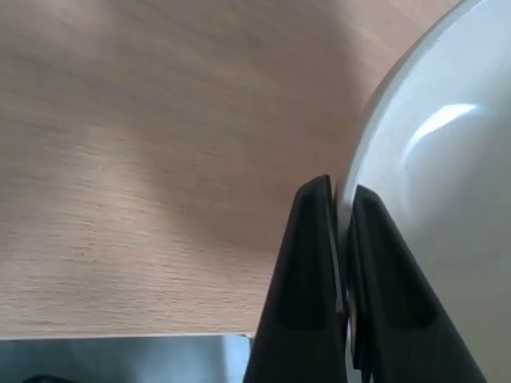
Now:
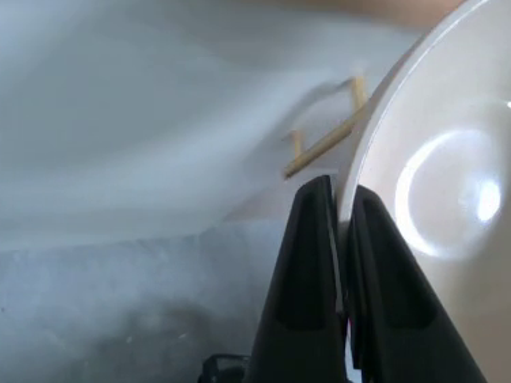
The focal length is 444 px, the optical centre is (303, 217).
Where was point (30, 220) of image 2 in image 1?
out of view
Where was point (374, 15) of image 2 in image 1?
hidden
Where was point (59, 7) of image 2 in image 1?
out of view
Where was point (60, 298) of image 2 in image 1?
out of view
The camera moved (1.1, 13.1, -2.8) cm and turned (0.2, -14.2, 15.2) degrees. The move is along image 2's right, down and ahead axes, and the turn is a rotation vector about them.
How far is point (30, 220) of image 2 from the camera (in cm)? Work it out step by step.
In image 1: out of view, so can't triangulate
Estimated depth ≈ 46.9 cm
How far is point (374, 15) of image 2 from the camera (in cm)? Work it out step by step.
In image 1: hidden, so can't triangulate
Estimated depth ≈ 19.7 cm
